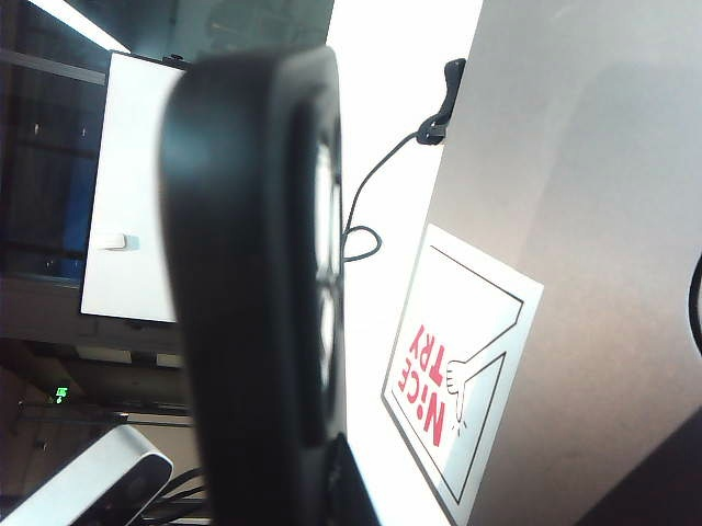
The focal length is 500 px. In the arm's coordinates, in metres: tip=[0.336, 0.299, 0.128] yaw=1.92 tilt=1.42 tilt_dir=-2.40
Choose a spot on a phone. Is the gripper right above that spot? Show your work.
Phone: at (247, 275)
Spot straight below the gripper: (610, 492)
Error right in the image ≈ 0.045 m (as if seen from straight overhead; perspective puts the point's pixel left of the landing spot)
Error up in the image ≈ 0.008 m
Image right, in the arm's axes = (cos(yaw), sin(yaw)) = (cos(1.92), sin(1.92)) = (-0.342, 0.940)
Image up, in the arm's axes = (-sin(yaw), cos(yaw)) = (-0.940, -0.342)
Move = error right × image right + error up × image up = 0.045 × (-0.342, 0.940) + 0.008 × (-0.940, -0.342) = (-0.023, 0.040) m
Goal = tip + move = (0.336, 0.299) + (-0.023, 0.040) = (0.313, 0.339) m
Distance to move = √((-0.023)² + 0.040²) = 0.046 m
Lined up (within 0.02 m)? 0.046 ≥ 0.02, so no
